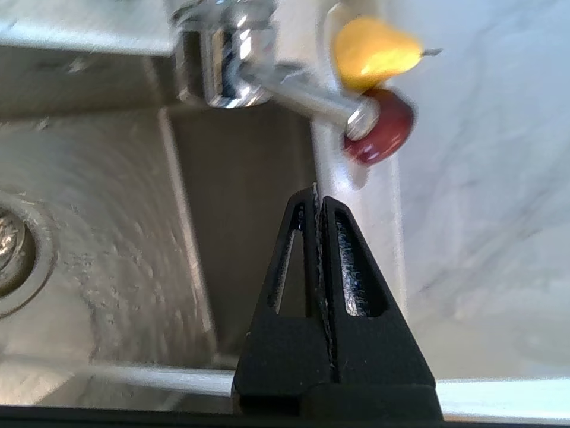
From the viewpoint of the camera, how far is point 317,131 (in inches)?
16.96

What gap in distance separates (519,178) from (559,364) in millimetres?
248

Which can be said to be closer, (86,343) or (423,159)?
(86,343)

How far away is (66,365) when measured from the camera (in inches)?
14.38

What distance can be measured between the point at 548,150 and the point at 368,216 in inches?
8.62

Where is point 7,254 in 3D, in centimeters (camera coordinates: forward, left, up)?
(32.0, 23.6, -3.4)

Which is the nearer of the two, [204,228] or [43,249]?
[43,249]

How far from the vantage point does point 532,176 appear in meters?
0.459

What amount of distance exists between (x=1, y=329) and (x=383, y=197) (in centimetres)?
44.4

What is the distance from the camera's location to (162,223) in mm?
483

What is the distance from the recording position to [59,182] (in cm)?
36.3

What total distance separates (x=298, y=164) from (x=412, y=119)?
146 mm

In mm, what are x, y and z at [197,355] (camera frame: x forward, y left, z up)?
(531, 123, -197)

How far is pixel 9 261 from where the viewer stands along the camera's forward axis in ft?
1.054

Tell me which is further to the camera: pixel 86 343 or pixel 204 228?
pixel 204 228

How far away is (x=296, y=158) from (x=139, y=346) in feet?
0.940

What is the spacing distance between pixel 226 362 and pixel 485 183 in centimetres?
43.2

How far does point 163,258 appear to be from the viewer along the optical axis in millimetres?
481

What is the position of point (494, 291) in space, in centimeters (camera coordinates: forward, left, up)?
(50.9, -27.5, -10.2)

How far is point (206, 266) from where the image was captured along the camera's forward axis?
0.536 m

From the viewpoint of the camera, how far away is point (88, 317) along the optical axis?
0.388m
